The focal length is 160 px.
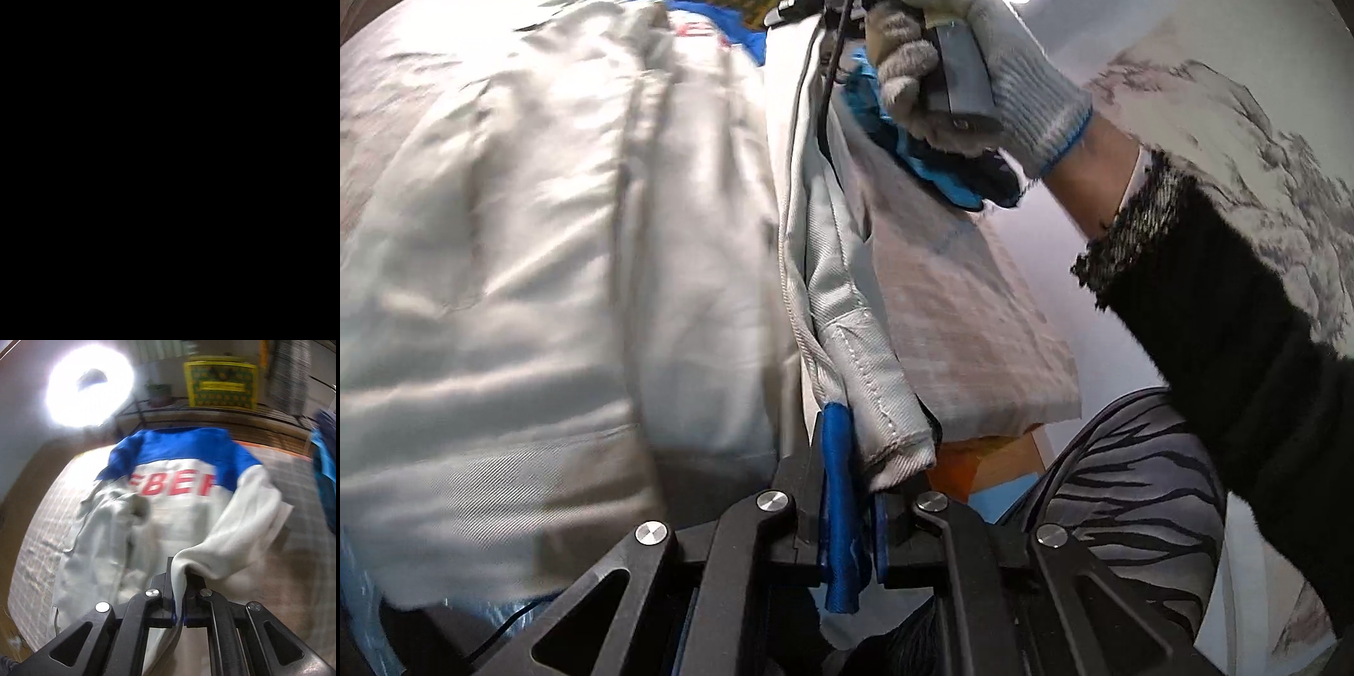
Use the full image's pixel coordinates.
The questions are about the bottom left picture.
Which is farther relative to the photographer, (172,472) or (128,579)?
(172,472)

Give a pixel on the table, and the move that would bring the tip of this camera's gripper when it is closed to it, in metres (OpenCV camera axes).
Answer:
[289,485], offset (0.226, -0.095, 0.112)

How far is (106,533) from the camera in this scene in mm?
232

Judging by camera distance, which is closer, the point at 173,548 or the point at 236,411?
the point at 173,548

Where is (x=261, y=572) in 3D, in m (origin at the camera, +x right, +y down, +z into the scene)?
(0.120, 0.081, 0.166)

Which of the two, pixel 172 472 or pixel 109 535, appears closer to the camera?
pixel 109 535

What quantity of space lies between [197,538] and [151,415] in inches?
48.30

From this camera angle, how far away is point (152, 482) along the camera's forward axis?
291mm

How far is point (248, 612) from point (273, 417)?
35.02 inches

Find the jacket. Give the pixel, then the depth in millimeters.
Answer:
(178,518), 227 millimeters

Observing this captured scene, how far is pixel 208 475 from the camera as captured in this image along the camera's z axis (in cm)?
26.7

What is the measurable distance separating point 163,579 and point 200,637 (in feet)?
0.40

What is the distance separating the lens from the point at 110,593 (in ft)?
0.58

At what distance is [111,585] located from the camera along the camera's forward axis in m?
0.18

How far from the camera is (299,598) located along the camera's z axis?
0.422ft

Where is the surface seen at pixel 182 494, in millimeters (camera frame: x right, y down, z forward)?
(23, -20, 250)

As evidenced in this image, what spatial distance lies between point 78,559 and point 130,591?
0.12m

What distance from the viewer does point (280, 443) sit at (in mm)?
805

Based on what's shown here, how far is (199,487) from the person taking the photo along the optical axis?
0.25 meters
